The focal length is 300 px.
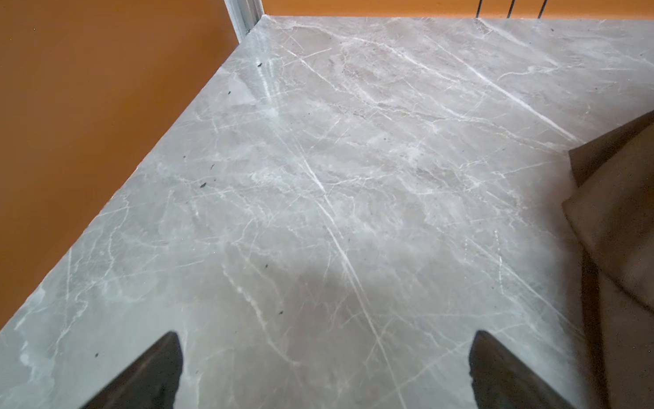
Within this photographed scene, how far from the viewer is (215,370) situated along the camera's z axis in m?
0.18

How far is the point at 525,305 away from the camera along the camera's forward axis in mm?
176

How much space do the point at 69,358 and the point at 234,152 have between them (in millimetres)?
175

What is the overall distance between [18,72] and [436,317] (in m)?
0.34

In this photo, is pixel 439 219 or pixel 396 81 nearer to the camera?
pixel 439 219

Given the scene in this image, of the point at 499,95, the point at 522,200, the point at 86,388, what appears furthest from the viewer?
the point at 499,95

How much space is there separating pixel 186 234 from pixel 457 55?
12.55 inches

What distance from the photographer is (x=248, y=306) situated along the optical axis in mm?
196

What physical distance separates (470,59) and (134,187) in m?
0.36

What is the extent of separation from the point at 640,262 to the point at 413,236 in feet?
0.36

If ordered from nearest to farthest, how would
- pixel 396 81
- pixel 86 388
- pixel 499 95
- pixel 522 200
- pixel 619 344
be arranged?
pixel 619 344
pixel 86 388
pixel 522 200
pixel 499 95
pixel 396 81

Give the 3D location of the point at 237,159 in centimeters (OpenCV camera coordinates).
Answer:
(-8.2, -4.0, 27.1)

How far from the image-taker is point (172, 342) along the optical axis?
93 millimetres

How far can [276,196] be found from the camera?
242 mm

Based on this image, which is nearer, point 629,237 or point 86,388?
point 629,237

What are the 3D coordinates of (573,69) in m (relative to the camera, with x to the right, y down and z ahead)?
(0.242, -0.124, 0.281)

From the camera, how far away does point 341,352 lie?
0.17 m

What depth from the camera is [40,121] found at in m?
0.24

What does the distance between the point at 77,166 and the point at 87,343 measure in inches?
6.26

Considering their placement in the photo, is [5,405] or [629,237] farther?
[5,405]

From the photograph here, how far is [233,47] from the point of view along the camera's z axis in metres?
0.46

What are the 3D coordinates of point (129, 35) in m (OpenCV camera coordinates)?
(-0.206, -0.165, 0.297)

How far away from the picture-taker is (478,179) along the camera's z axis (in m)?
0.23
